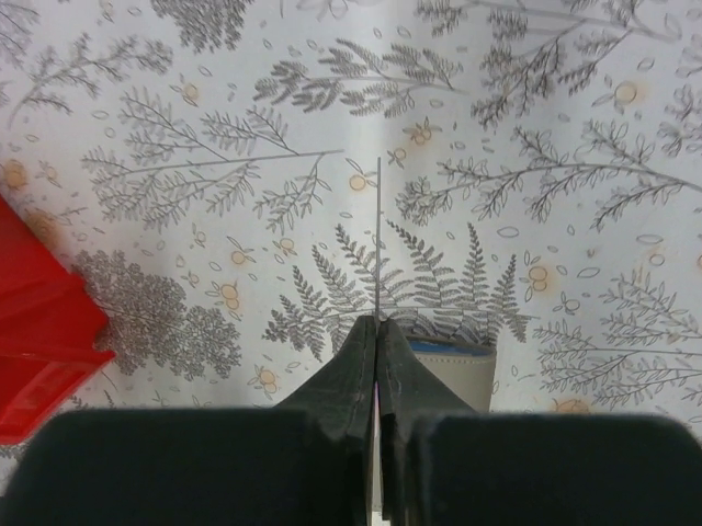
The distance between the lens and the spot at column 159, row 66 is 27.0 cm.
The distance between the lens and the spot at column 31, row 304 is 28.3 cm.
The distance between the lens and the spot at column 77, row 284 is 31.9 cm.
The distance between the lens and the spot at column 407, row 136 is 24.1 cm.
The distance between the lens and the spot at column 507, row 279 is 24.5 cm.
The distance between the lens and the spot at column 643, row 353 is 23.4 cm.
